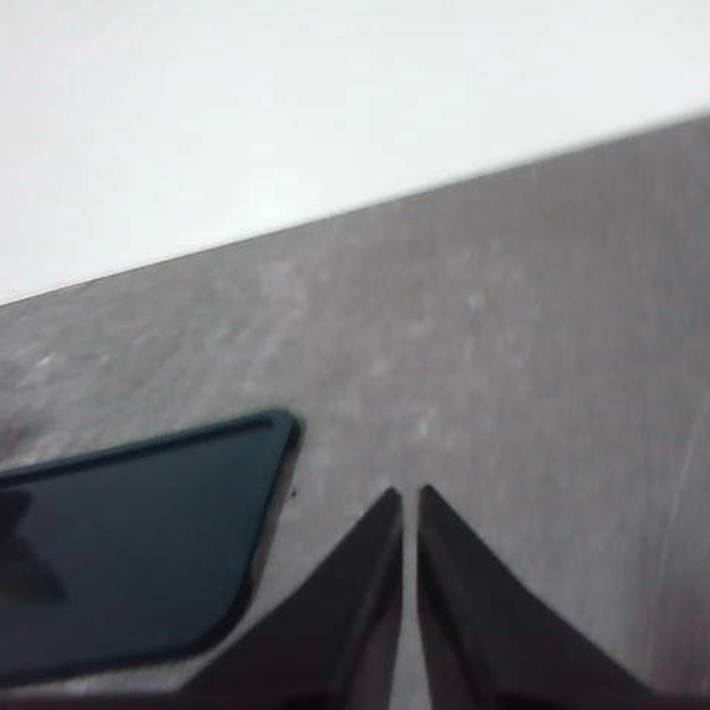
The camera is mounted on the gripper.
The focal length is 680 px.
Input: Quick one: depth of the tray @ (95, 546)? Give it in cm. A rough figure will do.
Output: Roughly 36 cm
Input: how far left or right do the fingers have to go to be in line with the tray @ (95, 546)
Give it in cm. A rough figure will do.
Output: 16 cm left
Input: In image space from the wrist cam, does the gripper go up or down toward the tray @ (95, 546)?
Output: Down
